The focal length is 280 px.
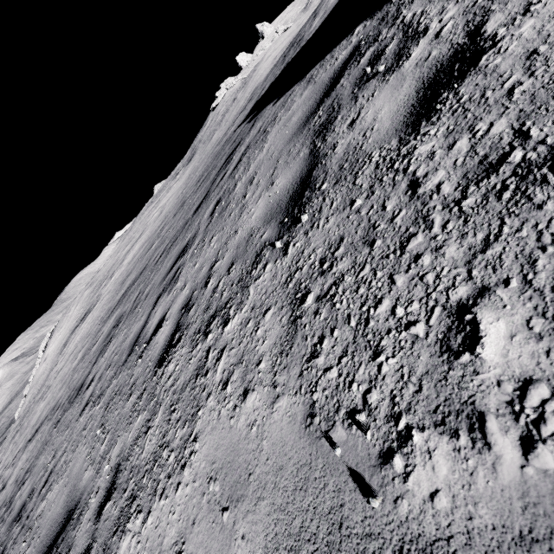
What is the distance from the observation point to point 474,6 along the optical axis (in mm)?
1629

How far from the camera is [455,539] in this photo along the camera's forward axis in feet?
2.11

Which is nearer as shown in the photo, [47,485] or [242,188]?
[242,188]

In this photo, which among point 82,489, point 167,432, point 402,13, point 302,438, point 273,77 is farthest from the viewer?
point 273,77

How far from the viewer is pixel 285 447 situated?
116 cm

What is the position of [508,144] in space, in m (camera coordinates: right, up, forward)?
(0.86, 0.49, 1.03)

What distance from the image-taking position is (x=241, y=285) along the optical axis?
2361 millimetres

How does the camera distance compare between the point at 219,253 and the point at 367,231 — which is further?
the point at 219,253

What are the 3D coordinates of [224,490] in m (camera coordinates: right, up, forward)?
(-0.25, -1.02, 1.32)

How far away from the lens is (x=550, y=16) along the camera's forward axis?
1154 mm

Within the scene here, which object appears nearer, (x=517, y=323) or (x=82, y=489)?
(x=517, y=323)

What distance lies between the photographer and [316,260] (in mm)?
1651

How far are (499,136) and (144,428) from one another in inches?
125

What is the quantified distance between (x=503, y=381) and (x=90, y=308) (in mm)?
26670

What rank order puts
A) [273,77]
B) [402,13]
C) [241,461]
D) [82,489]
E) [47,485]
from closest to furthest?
[241,461] → [402,13] → [82,489] → [47,485] → [273,77]

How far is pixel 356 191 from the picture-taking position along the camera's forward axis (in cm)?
167

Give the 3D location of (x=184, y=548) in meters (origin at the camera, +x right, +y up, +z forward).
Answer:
(-0.45, -1.32, 1.35)

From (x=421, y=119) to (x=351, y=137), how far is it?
0.64 meters

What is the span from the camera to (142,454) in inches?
90.3

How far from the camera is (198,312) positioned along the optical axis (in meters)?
2.93

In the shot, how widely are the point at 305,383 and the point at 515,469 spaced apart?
2.44ft

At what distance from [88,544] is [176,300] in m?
2.51

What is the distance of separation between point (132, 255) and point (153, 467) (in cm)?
2063
